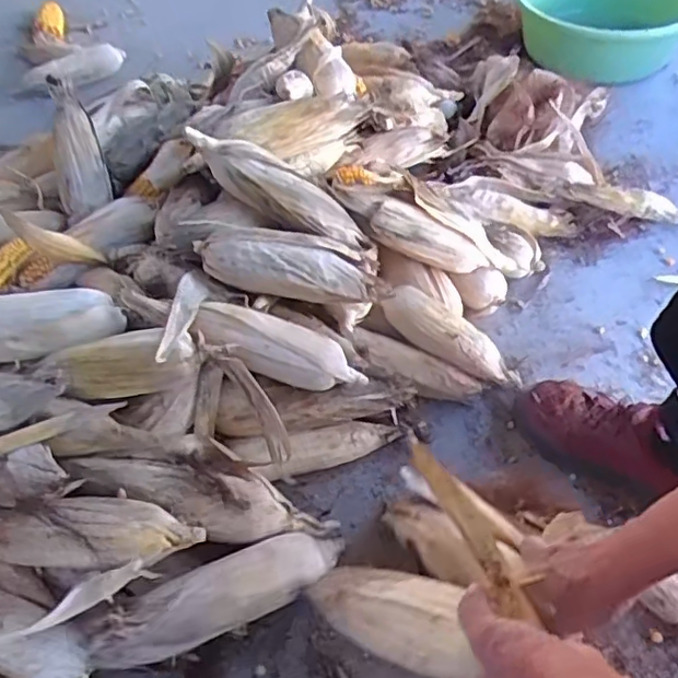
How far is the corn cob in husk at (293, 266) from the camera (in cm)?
74.3
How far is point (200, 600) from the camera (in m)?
0.59
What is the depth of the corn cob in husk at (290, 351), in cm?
70.0
